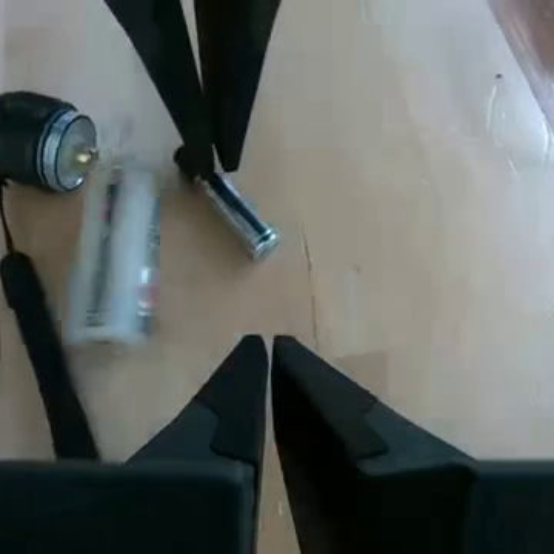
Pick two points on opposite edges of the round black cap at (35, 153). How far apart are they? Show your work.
True size ≈ 2.6 cm
Edges: (28, 185), (50, 97)
Size in pixels = √((50 − 28)² + (185 − 97)²) = 91 px
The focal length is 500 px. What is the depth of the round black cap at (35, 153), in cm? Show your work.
Distance = focal length × true size / size in pixels = 500 × 2.6 / 91 = 14.3 cm
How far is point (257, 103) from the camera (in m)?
0.177
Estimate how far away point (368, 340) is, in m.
0.140
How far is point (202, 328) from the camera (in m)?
0.142
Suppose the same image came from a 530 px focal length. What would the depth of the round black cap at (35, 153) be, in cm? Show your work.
Distance = focal length × true size / size in pixels = 530 × 2.6 / 91 = 15.1 cm
